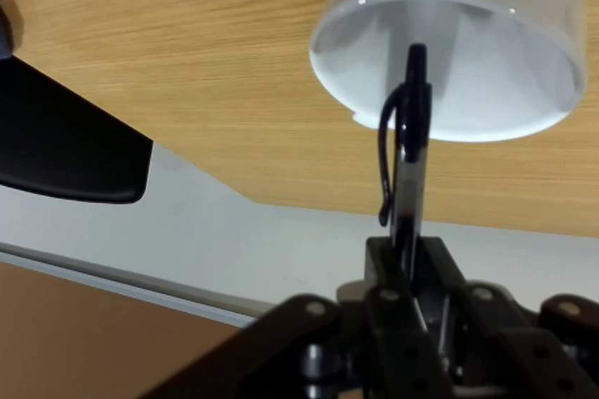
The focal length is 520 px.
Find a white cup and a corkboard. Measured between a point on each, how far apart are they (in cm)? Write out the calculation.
White cup: pixel (492, 8), depth ≈ 14.5 cm
Corkboard: pixel (34, 351), depth ≈ 105.9 cm
Gap in the image plane ≈ 69.3 cm
Depth gap = 105.9 - 14.5 = 91.4 cm
Total distance = sqrt(gap in the image plane^2 + depth gap^2) = sqrt(69.3^2 + 91.4^2) = 114.7 cm
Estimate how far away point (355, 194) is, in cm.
68.3
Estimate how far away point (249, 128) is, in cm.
54.4
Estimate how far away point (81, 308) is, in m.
1.035
